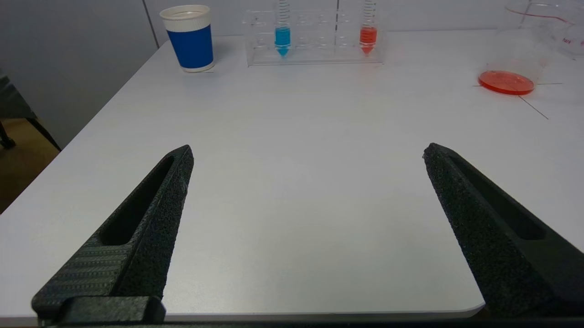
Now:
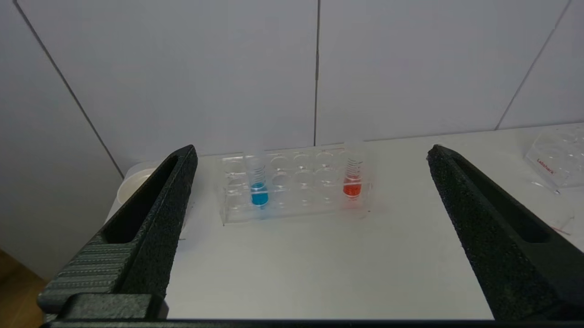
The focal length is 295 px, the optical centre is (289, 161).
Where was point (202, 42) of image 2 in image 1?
out of view
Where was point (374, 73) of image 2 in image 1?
out of view
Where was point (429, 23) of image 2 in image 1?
out of view
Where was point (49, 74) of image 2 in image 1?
out of view
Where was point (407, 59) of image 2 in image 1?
out of view
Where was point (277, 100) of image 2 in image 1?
out of view
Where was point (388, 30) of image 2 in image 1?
out of view
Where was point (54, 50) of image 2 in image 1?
out of view
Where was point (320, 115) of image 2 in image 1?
out of view
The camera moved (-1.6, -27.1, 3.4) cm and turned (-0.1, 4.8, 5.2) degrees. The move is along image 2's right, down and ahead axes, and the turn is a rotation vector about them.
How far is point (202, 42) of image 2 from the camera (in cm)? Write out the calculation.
Same point in image 1: out of view, so can't triangulate
Depth by eye ≈ 44.2 cm
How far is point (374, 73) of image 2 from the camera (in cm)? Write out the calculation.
Same point in image 1: out of view, so can't triangulate
Depth by eye ≈ 51.2 cm
